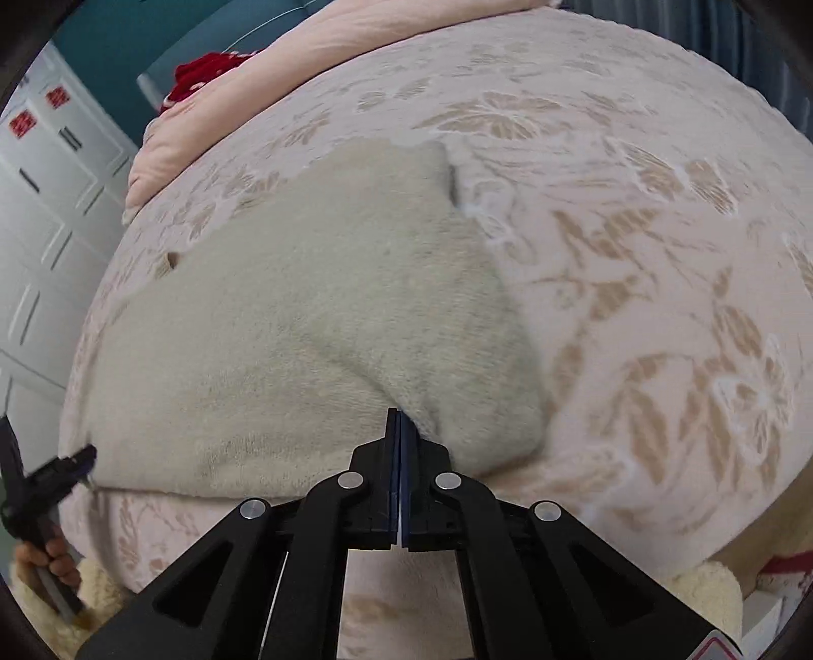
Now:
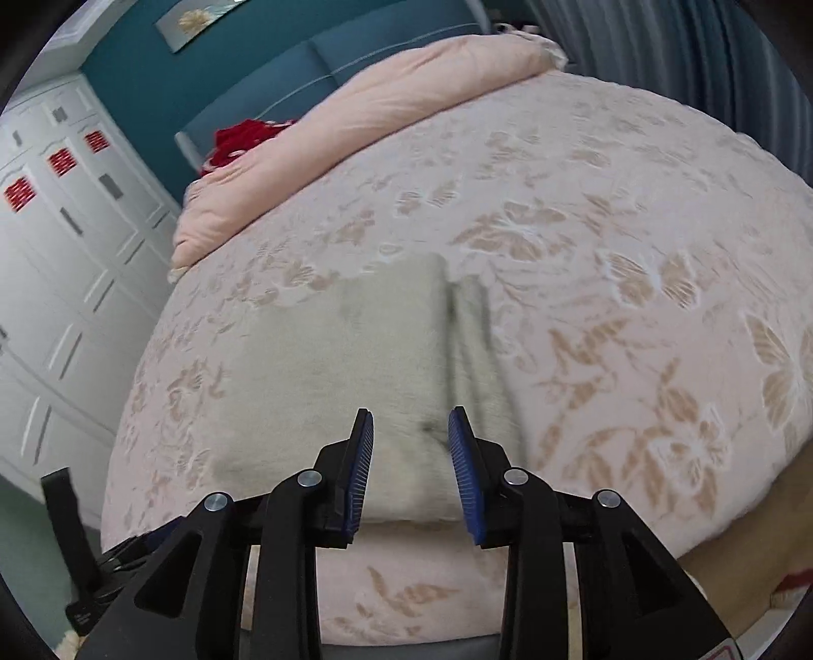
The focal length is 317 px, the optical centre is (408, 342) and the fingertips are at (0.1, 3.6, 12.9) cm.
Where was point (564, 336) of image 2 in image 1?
[575, 220]
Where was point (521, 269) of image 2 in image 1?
[507, 147]
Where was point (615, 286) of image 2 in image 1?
[634, 174]
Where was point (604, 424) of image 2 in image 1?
[648, 347]
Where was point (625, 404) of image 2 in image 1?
[673, 319]
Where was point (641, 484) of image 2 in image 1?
[704, 446]
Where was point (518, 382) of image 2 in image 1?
[512, 276]
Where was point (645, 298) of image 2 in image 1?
[675, 193]
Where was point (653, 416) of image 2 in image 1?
[712, 340]
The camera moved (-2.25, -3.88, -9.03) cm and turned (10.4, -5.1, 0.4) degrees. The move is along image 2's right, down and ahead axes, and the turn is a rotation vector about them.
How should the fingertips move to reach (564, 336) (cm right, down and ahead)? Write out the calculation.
Match in image 1: (575, 220)
Lens distortion: too large to triangulate
Estimated depth: about 24.8 cm
Right of the camera: about 13.4 cm
Down from the camera: about -0.5 cm
Offset = (right, down, depth) - fingertips = (13.4, -0.5, 24.8) - (0.1, 3.6, 12.9) = (13.3, -4.1, 11.9) cm
If I closed now, would that point be between the fingertips? no
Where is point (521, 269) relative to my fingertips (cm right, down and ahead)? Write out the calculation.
Match in image 1: (507, 147)
Lens distortion: too large to triangulate
Estimated depth: about 31.4 cm
Right of the camera: about 11.9 cm
Down from the camera: about -7.7 cm
Offset = (right, down, depth) - fingertips = (11.9, -7.7, 31.4) - (0.1, 3.6, 12.9) = (11.8, -11.3, 18.5) cm
If I closed now, would that point be between the fingertips? no
